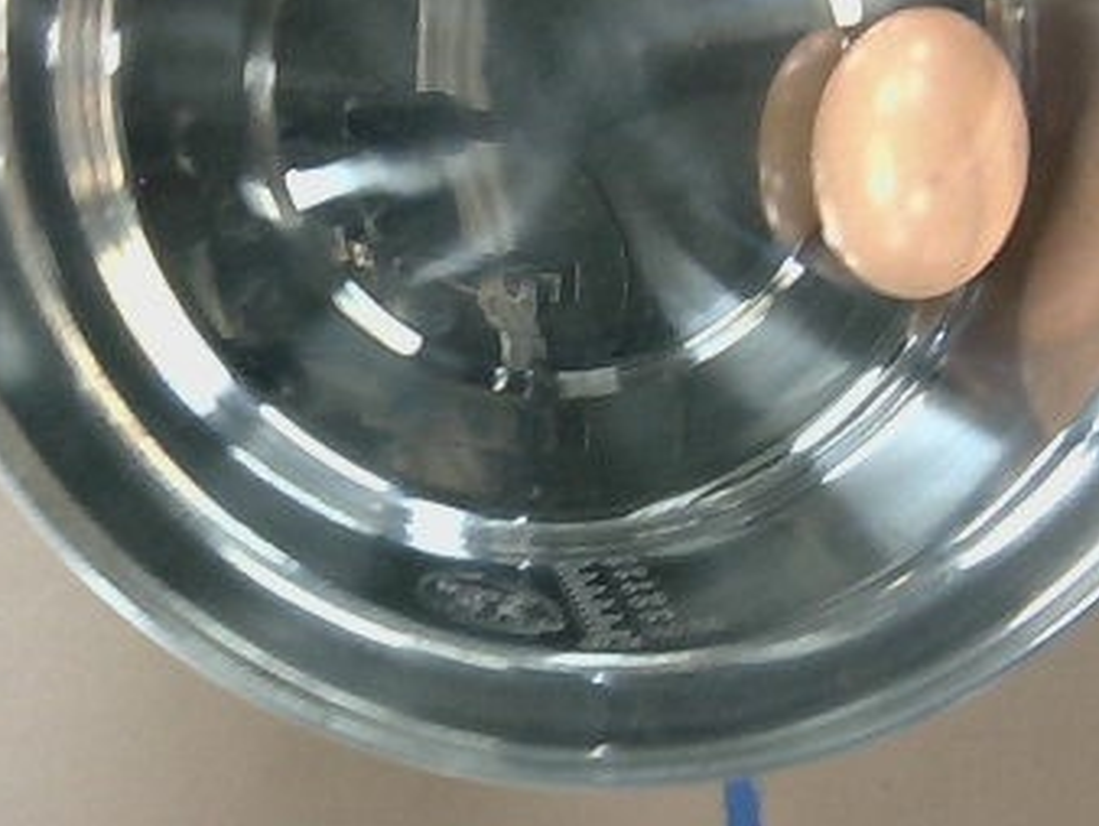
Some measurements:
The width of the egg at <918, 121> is 41 mm.
